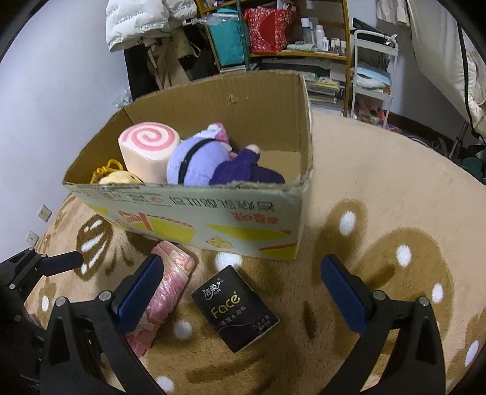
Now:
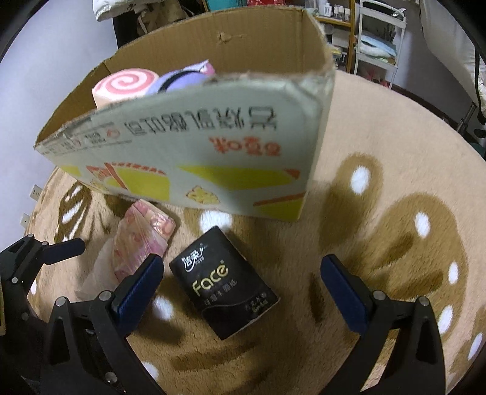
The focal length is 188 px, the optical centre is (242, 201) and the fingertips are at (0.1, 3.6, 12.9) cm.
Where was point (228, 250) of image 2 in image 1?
[240, 283]
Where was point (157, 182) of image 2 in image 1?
[183, 231]
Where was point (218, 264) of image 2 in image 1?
[231, 294]
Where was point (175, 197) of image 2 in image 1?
[196, 242]
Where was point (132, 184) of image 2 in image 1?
[160, 229]
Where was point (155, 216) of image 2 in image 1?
[178, 255]
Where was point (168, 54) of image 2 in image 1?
[184, 108]
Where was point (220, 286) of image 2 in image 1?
[234, 311]
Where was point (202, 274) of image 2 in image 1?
[219, 302]
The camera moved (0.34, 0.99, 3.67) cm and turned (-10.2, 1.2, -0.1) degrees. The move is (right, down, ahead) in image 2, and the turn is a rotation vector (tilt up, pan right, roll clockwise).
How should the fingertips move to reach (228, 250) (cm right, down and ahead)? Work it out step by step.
Same point in image 1: (240, 283)
Lens distortion: small
Corrected for the turn = (240, 283) rotated by (10.2, -1.2, 0.1) degrees = (236, 246)
Disparity in x = 236 − 228 = 8 px, too small to triangulate
Depth by eye ≈ 11.4 cm
Right of the camera = (x − centre x) × depth / focal length = (228 − 242) × 11.4 / 188 = -0.8 cm
Down from the camera = (y − centre y) × depth / focal length = (250 − 201) × 11.4 / 188 = 3.0 cm
From the fingertips = (right, down, depth) − fingertips = (-0.8, 3.0, 11.4) − (0.1, 3.6, 12.9) = (-0.9, -0.6, -1.5) cm
Between the fingers? yes
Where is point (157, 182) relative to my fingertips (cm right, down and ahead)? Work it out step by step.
Same point in image 1: (183, 231)
Lens distortion: too large to triangulate
Depth by eye ≈ 11.0 cm
Right of the camera ≈ -5.4 cm
Down from the camera ≈ -1.2 cm
From the fingertips = (right, down, depth) − fingertips = (-5.4, -1.2, 11.0) − (0.1, 3.6, 12.9) = (-5.5, -4.8, -1.9) cm
Between the fingers? no
